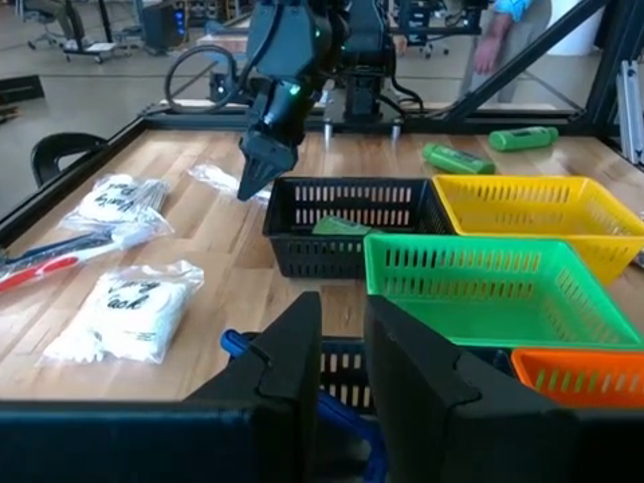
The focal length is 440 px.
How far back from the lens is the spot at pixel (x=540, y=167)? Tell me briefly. 58.6 centimeters from the camera.
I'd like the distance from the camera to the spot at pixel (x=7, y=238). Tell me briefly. The camera is 42.1 centimeters from the spot at pixel (x=7, y=238).
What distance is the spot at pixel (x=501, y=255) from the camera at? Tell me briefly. It's roughly 33.4 centimeters from the lens.
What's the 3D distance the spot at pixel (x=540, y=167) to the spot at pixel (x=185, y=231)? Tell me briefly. Around 45.9 centimeters, point to point.
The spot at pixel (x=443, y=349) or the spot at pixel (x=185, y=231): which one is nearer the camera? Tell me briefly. The spot at pixel (x=443, y=349) is closest.
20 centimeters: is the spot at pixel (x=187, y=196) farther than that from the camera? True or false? True.
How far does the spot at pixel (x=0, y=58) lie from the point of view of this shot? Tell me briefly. 364.5 centimeters from the camera.
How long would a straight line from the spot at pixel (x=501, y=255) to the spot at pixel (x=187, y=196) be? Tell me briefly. I get 35.3 centimeters.
